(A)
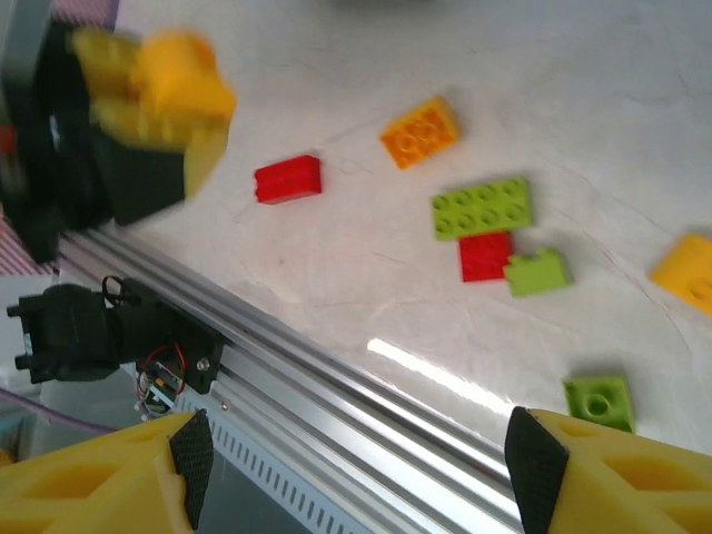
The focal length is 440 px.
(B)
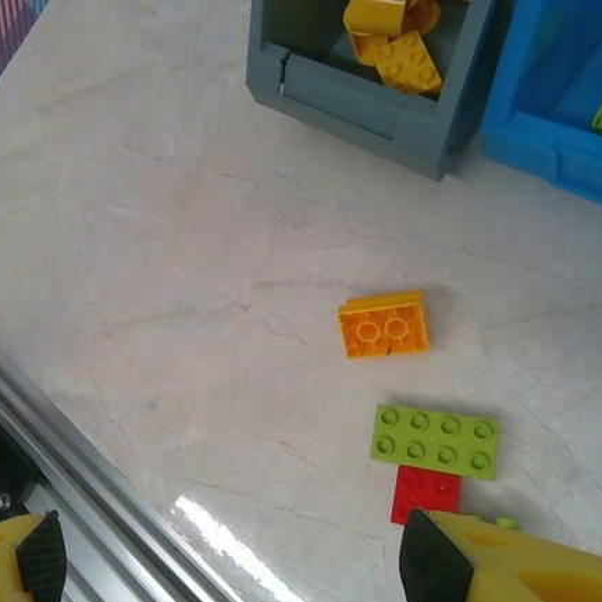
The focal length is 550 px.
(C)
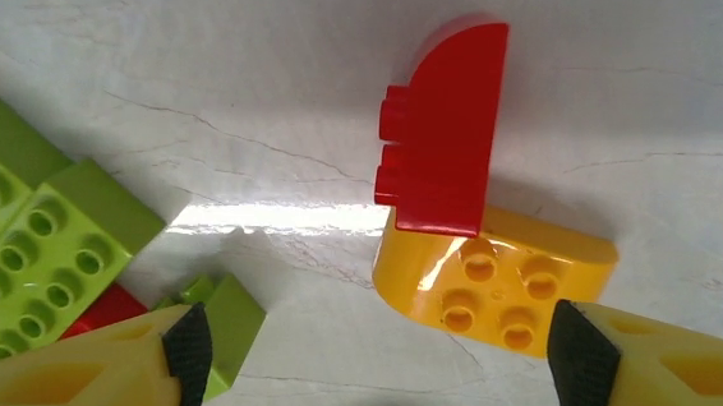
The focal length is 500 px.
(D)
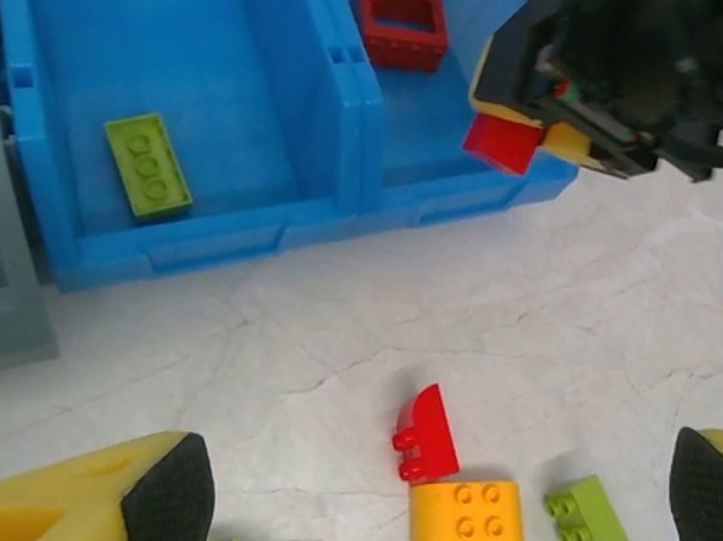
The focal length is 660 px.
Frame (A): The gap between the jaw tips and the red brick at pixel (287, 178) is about 317 mm.
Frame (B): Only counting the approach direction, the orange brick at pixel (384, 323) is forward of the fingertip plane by 218 mm.
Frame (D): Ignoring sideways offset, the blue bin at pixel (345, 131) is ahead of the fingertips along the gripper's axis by 251 mm.
